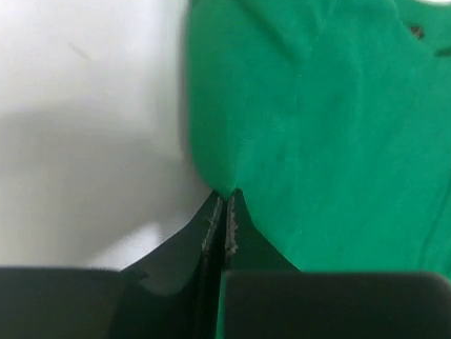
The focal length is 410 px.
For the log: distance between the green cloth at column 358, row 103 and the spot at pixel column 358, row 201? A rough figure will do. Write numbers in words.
Five centimetres
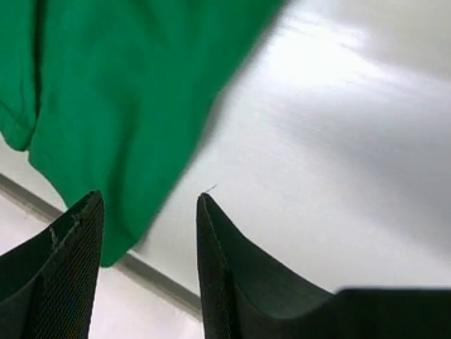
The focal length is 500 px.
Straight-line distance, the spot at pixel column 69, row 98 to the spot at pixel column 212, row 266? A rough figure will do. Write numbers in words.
Nineteen centimetres
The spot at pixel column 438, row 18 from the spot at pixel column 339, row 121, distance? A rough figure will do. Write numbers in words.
Five centimetres
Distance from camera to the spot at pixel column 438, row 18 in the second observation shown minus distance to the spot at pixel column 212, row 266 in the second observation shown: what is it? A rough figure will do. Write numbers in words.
Five centimetres
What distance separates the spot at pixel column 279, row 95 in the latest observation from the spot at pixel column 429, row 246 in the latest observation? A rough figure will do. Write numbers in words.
Eight centimetres
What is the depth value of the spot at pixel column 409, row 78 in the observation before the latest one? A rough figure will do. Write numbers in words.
Twenty-one centimetres
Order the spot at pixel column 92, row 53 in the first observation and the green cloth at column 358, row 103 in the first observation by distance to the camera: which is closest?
The spot at pixel column 92, row 53 in the first observation
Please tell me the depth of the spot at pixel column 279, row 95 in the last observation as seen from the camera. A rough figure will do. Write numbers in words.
Twenty centimetres
